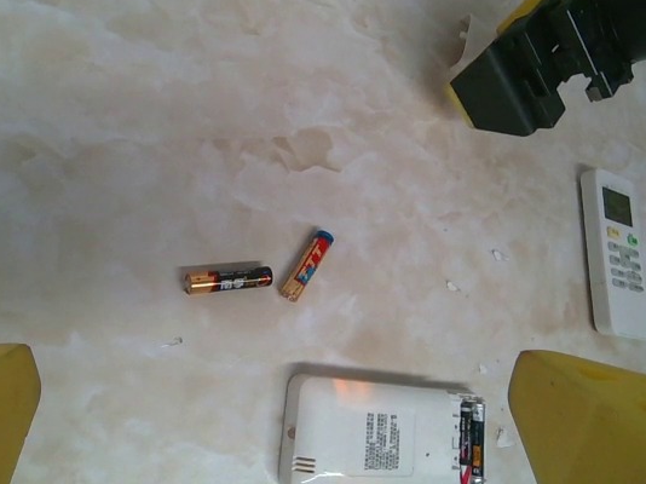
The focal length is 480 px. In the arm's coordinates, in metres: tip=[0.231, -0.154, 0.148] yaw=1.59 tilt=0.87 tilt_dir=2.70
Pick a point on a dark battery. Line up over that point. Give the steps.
Dark battery: pixel (199, 283)
Going straight down, the gripper lands at: (129, 355)
Gap right in the picture ≈ 0.028 m
Gap up in the picture ≈ 0.032 m
Picture right, in the arm's axes = (cos(yaw), sin(yaw)) = (cos(1.59), sin(1.59)) = (-0.019, 1.000)
Picture up, in the arm's axes = (-sin(yaw), cos(yaw)) = (-1.000, -0.019)
Move = gap right × picture right + gap up × picture up = 0.028 × (-0.019, 1.000) + 0.032 × (-1.000, -0.019) = (-0.033, 0.027) m
Goal = tip + move = (0.231, -0.154) + (-0.033, 0.027) = (0.198, -0.127) m
Length of the move = √((-0.033)² + 0.027²) = 0.043 m
Lined up already (within 0.02 m)? 0.043 ≥ 0.02, so no
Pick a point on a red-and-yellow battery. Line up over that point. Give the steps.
Red-and-yellow battery: pixel (322, 241)
Going straight down, the gripper lands at: (129, 355)
Gap right in the picture ≈ 0.095 m
Gap up in the picture ≈ 0.059 m
Picture right, in the arm's axes = (cos(yaw), sin(yaw)) = (cos(1.59), sin(1.59)) = (-0.019, 1.000)
Picture up, in the arm's axes = (-sin(yaw), cos(yaw)) = (-1.000, -0.019)
Move = gap right × picture right + gap up × picture up = 0.095 × (-0.019, 1.000) + 0.059 × (-1.000, -0.019) = (-0.061, 0.094) m
Goal = tip + move = (0.231, -0.154) + (-0.061, 0.094) = (0.170, -0.060) m
Length of the move = √((-0.061)² + 0.094²) = 0.112 m
Lined up already (within 0.02 m)? 0.112 ≥ 0.02, so no
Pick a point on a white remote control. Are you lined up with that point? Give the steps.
White remote control: pixel (612, 226)
Going straight down, the gripper lands at: (129, 355)
Gap right in the picture ≈ 0.356 m
Gap up in the picture ≈ 0.094 m
Picture right, in the arm's axes = (cos(yaw), sin(yaw)) = (cos(1.59), sin(1.59)) = (-0.019, 1.000)
Picture up, in the arm's axes = (-sin(yaw), cos(yaw)) = (-1.000, -0.019)
Move = gap right × picture right + gap up × picture up = 0.356 × (-0.019, 1.000) + 0.094 × (-1.000, -0.019) = (-0.101, 0.354) m
Goal = tip + move = (0.231, -0.154) + (-0.101, 0.354) = (0.130, 0.200) m
Length of the move = √((-0.101)² + 0.354²) = 0.368 m
Lined up (within 0.02 m)? 0.368 ≥ 0.02, so no
